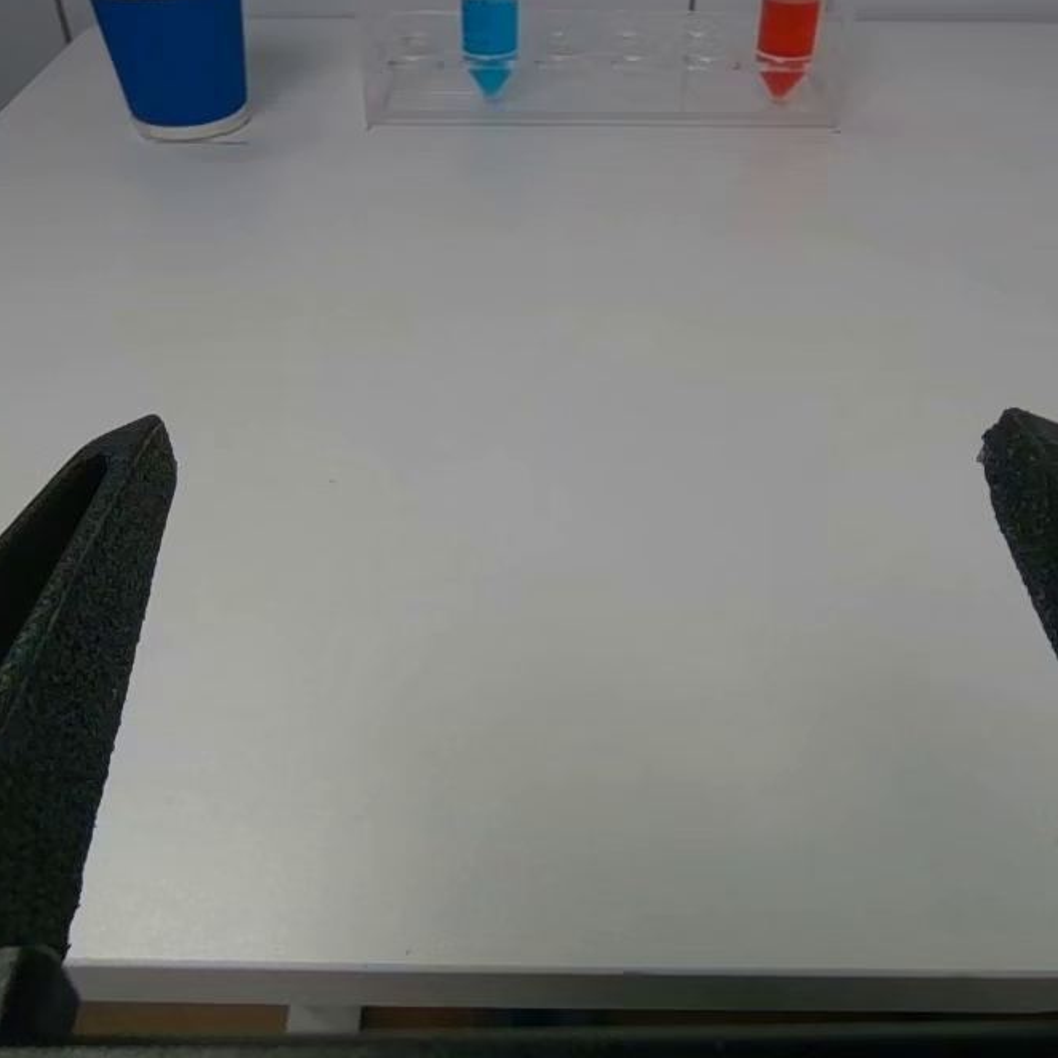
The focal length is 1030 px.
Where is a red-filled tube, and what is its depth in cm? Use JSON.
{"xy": [787, 40], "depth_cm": 50.5}
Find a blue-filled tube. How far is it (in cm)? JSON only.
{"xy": [488, 40], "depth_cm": 50.1}
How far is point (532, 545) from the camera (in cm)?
29.7
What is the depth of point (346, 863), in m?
0.225
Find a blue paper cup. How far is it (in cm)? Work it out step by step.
Location: (171, 26)
Opposite edges: (98, 28), (244, 18)
Apparent size = sqrt((244 - 98)^2 + (28 - 18)^2) = 146 px
Real size: about 6.6 cm
Depth = focal length * real size / apparent size = 1030 * 6.6 / 146 = 46.6 cm
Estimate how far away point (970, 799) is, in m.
0.235
